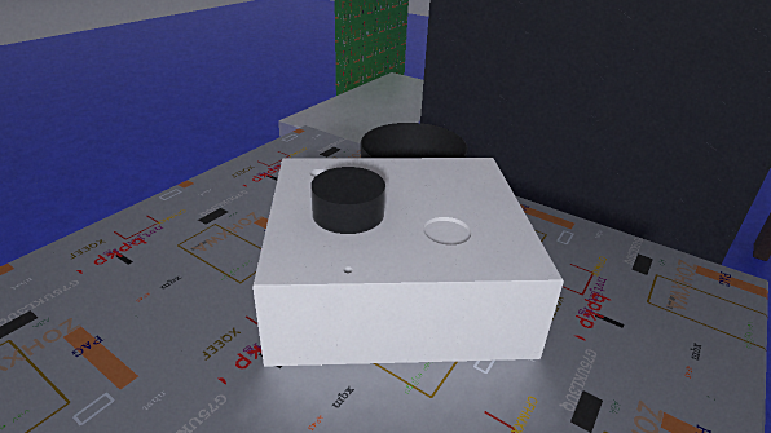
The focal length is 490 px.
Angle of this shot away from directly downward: 56°
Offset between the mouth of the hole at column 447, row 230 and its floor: 3 mm
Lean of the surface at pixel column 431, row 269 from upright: 90°
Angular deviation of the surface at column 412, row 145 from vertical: 3°
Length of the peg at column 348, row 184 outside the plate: 23 mm
